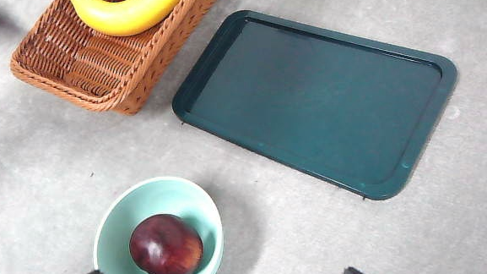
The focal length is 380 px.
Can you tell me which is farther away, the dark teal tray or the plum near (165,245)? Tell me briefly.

The dark teal tray is further.

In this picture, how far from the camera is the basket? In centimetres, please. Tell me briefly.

About 49.7 cm from the camera.

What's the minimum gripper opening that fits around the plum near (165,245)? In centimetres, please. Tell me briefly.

Maybe 6.4 cm.

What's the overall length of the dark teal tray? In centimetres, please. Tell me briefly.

My estimate is 27.0 cm.

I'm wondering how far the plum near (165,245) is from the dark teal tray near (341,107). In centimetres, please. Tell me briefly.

Best guess: 22.3 cm.

